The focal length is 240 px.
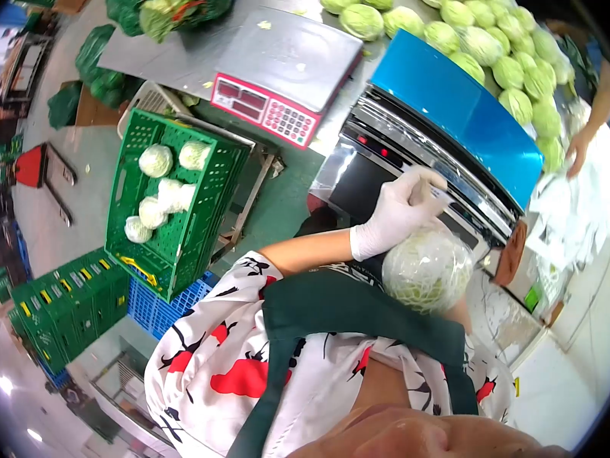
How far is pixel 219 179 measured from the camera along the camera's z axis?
0.685 m

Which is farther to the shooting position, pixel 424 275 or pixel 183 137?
pixel 183 137

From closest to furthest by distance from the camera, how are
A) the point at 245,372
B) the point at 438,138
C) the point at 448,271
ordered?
the point at 245,372
the point at 448,271
the point at 438,138

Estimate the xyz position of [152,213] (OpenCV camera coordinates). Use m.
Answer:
(-0.564, -0.057, 0.741)

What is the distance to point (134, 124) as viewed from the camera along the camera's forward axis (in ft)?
1.948

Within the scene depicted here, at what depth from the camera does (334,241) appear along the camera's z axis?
13.56 inches

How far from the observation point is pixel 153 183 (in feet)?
2.715

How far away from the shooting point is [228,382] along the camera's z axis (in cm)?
15.7

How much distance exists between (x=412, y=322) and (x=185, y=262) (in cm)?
73.9

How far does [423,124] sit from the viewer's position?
391 mm

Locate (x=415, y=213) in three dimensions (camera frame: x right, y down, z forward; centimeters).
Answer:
(13.8, -1.9, 26.9)

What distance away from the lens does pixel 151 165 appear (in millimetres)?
689

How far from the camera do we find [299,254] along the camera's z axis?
0.343 m

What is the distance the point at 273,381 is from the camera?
0.526 ft

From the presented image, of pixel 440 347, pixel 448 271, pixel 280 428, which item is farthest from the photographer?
pixel 448 271

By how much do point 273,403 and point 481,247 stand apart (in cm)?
59.1

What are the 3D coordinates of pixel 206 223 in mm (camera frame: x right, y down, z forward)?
(-339, -19, 757)

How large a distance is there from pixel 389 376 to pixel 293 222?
47.09 inches

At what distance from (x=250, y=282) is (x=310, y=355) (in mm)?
135

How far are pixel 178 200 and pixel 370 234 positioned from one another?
70.2cm

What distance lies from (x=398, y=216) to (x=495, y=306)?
0.837m

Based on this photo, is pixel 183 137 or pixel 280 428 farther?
pixel 183 137

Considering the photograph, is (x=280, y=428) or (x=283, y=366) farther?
(x=283, y=366)
